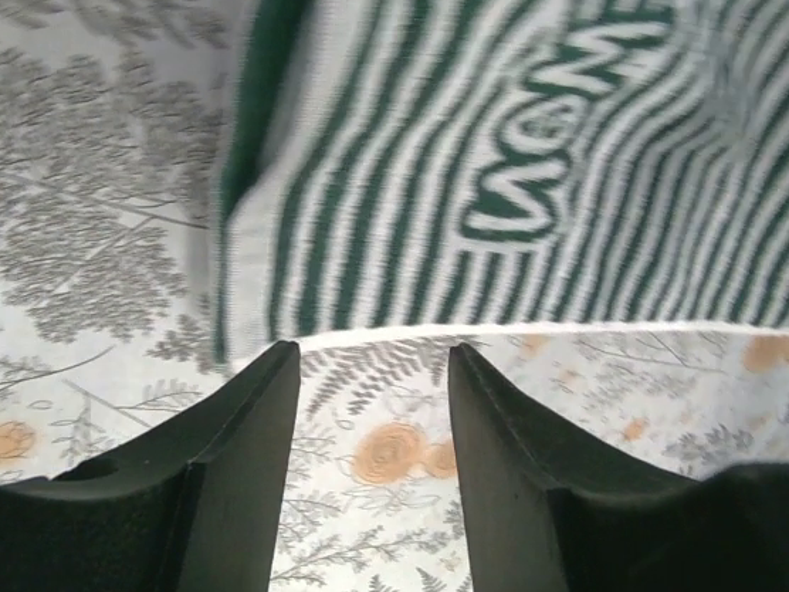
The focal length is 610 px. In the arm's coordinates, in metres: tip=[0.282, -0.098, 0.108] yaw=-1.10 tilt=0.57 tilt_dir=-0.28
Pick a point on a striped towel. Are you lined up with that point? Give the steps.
Striped towel: pixel (562, 115)
Going straight down, the gripper lands at: (282, 231)
Gap right in the picture ≈ 0.114 m
Gap up in the picture ≈ 0.033 m
Picture right, in the arm's axes = (cos(yaw), sin(yaw)) = (cos(-1.10), sin(-1.10)) = (0.454, -0.891)
Picture up, in the arm's axes = (-sin(yaw), cos(yaw)) = (0.891, 0.454)
Move = gap right · picture right + gap up · picture up = 0.114 · (0.454, -0.891) + 0.033 · (0.891, 0.454) = (0.081, -0.087) m
New position = tip + move = (0.282, -0.098) + (0.081, -0.087) = (0.363, -0.185) m
Length of the move = √(0.081² + (-0.087)²) = 0.119 m
Lined up (within 0.02 m)? 0.119 ≥ 0.02, so no
